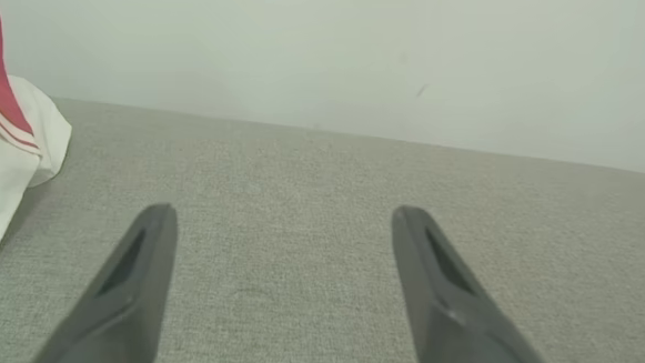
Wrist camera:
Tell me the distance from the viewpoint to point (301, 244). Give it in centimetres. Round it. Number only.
31
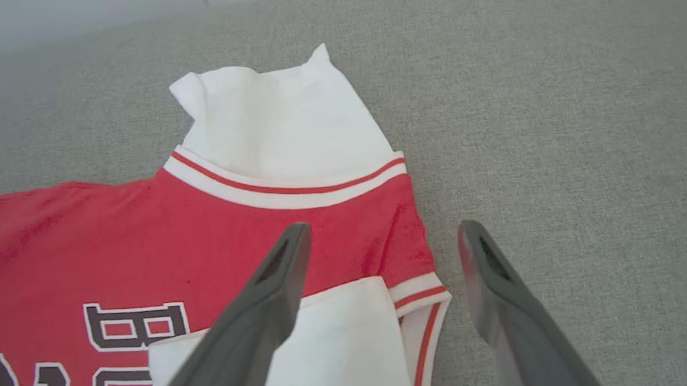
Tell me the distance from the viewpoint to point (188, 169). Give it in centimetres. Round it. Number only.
24
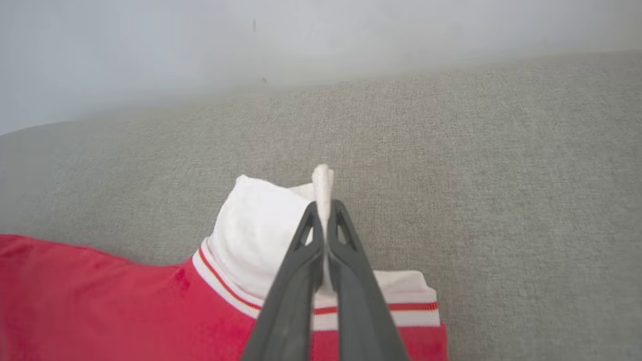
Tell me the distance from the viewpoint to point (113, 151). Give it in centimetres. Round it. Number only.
29
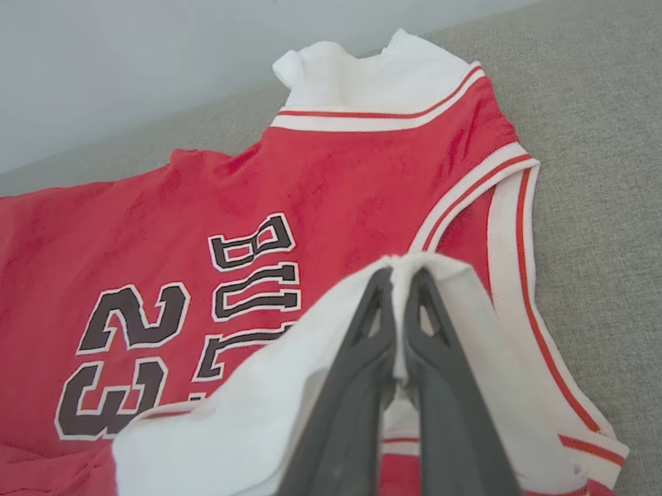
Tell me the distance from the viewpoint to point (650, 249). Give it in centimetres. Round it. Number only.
18
